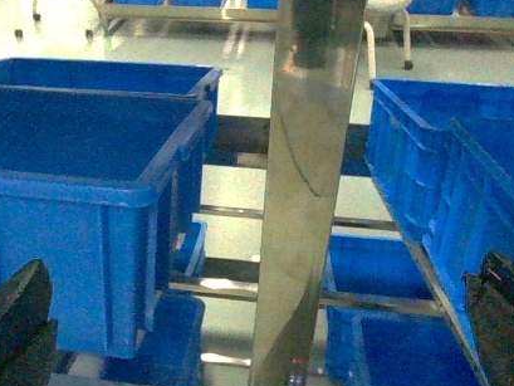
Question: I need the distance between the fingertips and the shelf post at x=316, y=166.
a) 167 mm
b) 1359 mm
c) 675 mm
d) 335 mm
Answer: a

